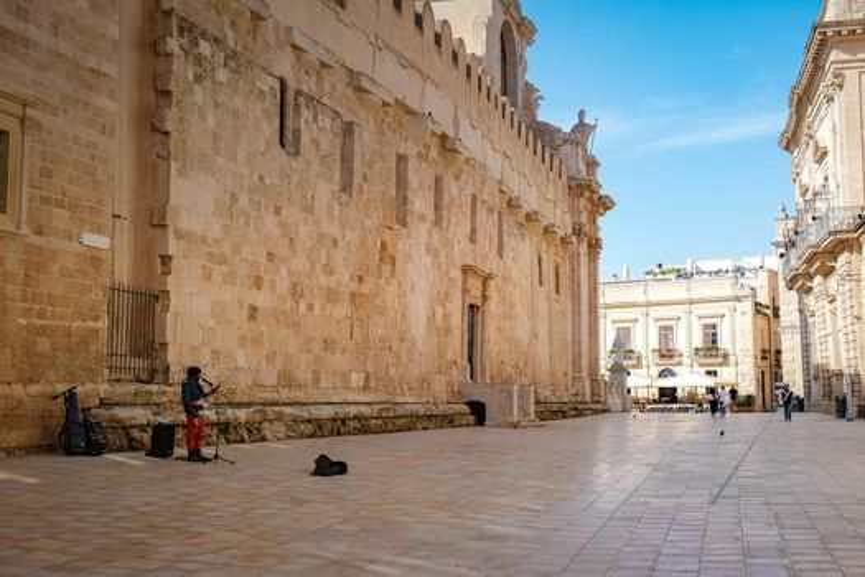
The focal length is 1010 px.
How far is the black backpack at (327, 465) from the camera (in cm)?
920.3
